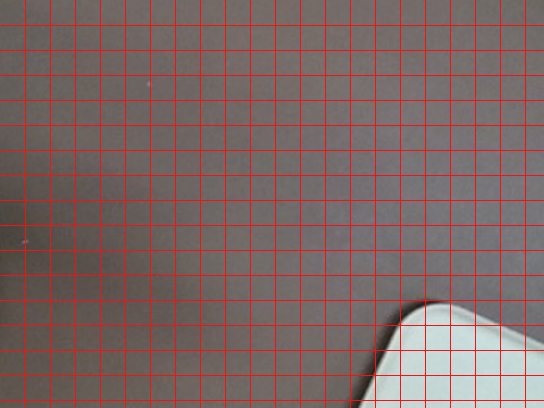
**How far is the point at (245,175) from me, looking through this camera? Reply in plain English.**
About 487 mm.

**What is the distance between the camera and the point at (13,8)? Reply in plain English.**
Close to 472 mm.

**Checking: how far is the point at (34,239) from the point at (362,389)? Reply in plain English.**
Best guess: 256 mm.

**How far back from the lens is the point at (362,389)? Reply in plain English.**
Approximately 497 mm.

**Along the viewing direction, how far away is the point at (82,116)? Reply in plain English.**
477 mm or so.

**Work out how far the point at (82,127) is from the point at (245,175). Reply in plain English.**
Estimated: 119 mm.

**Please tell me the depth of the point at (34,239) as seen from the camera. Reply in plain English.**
Looks like 476 mm.

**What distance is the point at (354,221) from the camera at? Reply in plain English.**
About 494 mm.

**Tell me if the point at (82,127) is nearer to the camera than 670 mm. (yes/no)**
yes

